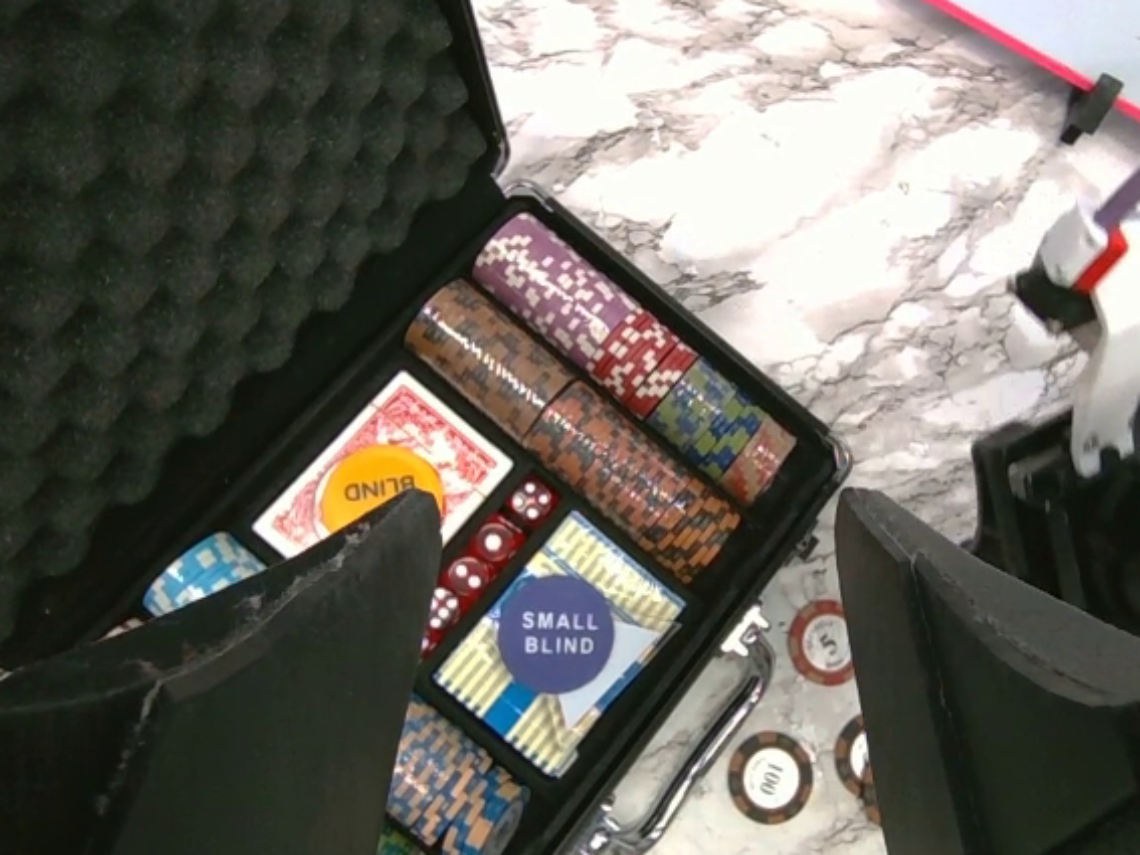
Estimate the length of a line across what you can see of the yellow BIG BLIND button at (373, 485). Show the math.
Actual size ≈ 4.7 cm
Edges: (322, 494), (437, 475)
Size in pixels = √((437 − 322)² + (494 − 475)²) = 117 px
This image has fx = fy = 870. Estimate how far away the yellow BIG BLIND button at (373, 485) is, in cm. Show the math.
Distance from the camera = focal length × actual size / size in pixels = 870 × 4.7 / 117 = 34.9 cm
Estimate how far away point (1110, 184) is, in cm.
50.7
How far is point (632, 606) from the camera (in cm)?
37.5
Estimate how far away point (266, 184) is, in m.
0.298
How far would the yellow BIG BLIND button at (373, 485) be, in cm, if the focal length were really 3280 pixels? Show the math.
Distance from the camera = focal length × actual size / size in pixels = 3280 × 4.7 / 117 = 131.8 cm
